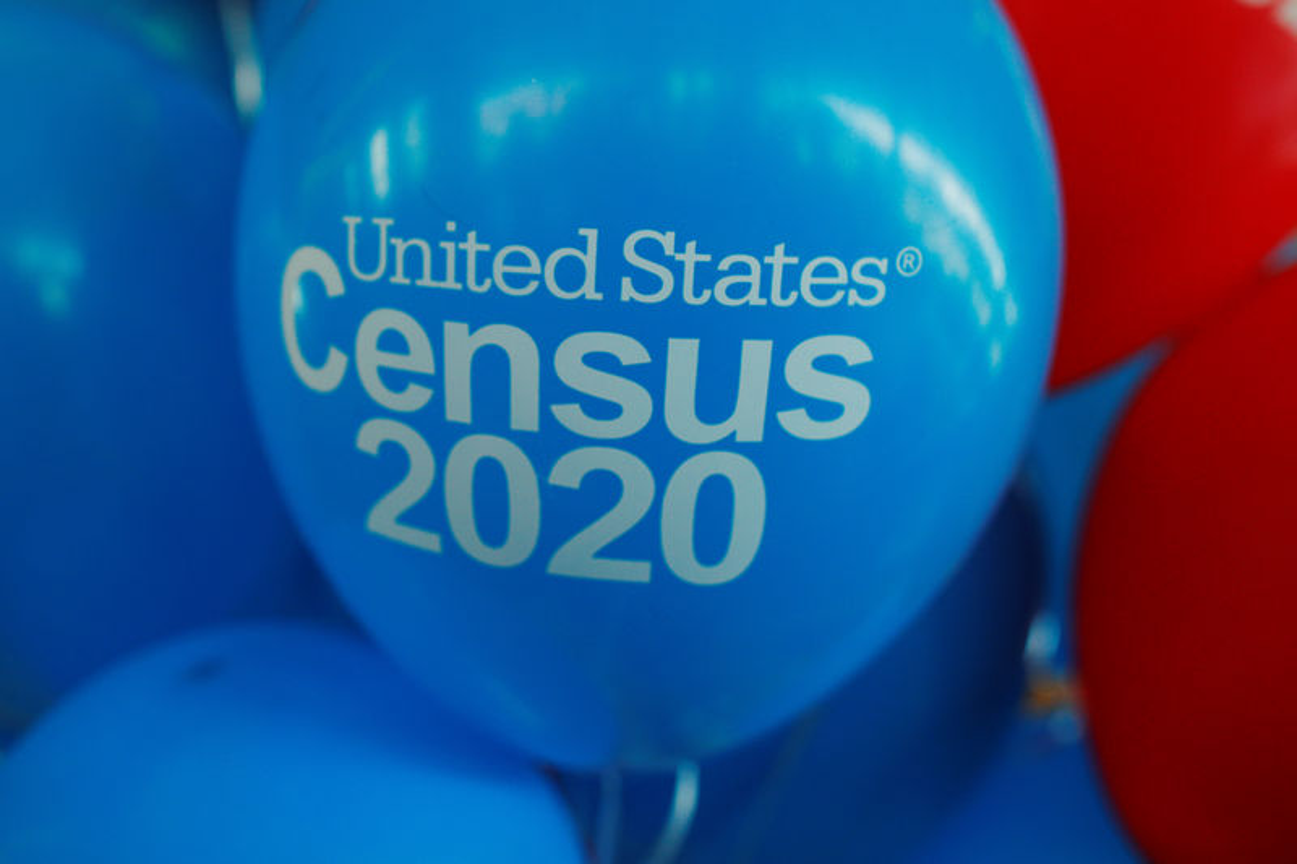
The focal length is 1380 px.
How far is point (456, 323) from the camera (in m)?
0.326
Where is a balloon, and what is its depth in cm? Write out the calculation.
Pixel: (869, 735)
Endpoints: (629, 861), (1041, 576)
Size in the image = √((1041 - 629)² + (861 - 576)²) = 501 px
Real size ≈ 17.0 cm
Distance from the camera = focal length × real size / size in the image = 1380 × 17.0 / 501 = 46.8 cm
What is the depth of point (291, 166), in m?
0.342
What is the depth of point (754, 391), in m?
0.326
